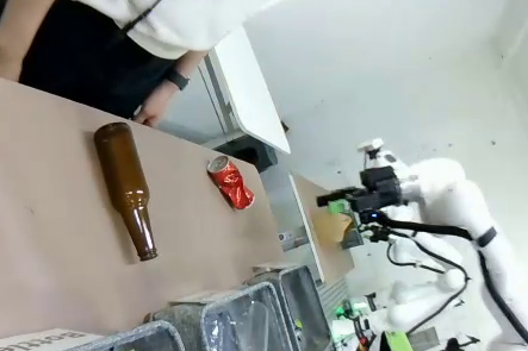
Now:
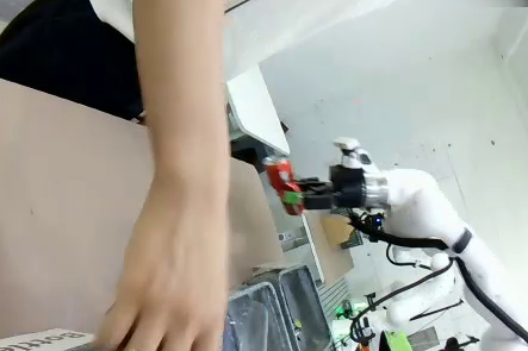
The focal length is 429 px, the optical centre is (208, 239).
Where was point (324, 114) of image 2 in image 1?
[325, 114]
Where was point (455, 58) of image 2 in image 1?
[456, 59]
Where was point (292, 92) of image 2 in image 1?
[292, 92]
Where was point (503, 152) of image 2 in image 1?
[503, 153]
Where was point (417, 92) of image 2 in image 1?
[418, 92]
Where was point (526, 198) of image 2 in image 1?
[526, 198]
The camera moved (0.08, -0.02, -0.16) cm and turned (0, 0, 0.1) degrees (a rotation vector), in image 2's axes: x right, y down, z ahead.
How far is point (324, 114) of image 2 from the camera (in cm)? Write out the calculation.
In image 1: (325, 114)
Lens distortion: too large to triangulate
Depth ≈ 393.0 cm
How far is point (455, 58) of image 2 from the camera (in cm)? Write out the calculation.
In image 1: (456, 59)
Lens distortion: too large to triangulate
Depth ≈ 321.8 cm
